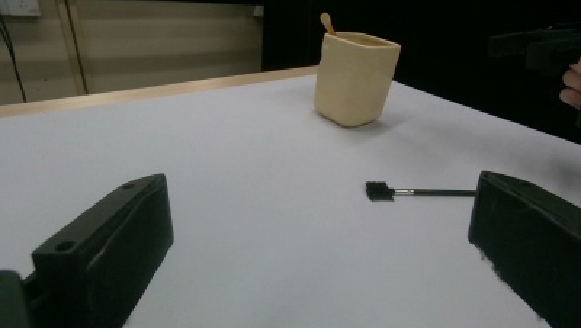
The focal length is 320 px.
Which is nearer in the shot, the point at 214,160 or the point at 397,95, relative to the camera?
the point at 214,160

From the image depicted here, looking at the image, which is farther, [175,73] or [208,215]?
[175,73]

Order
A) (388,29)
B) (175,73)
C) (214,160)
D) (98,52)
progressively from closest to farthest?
(214,160) < (388,29) < (98,52) < (175,73)

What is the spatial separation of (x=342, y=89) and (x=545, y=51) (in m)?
0.204

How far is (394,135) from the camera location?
0.433 metres

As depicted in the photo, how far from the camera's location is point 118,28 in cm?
131.7

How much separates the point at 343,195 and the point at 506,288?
0.467ft

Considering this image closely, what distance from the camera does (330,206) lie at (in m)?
0.283

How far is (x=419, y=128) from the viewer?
1.537 ft

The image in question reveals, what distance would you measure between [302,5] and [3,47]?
3.757 feet

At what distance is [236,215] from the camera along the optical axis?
0.257 meters

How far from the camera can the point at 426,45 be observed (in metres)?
1.022

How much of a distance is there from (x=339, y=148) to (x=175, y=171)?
0.619 feet

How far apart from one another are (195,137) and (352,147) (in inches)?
7.37

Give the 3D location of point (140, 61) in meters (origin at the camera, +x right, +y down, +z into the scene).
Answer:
(-0.695, -0.474, 1.443)

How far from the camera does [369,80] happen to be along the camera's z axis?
15.58 inches

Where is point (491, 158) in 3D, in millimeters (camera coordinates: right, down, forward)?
(263, -7, 411)

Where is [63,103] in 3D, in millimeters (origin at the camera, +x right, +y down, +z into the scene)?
(-313, -83, 427)

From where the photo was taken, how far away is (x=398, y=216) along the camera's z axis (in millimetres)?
284

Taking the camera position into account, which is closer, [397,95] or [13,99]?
[397,95]

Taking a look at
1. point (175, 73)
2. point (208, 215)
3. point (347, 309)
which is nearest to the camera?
point (347, 309)

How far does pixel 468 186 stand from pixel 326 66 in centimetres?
22.5

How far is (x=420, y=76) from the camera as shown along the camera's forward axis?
3.469 ft
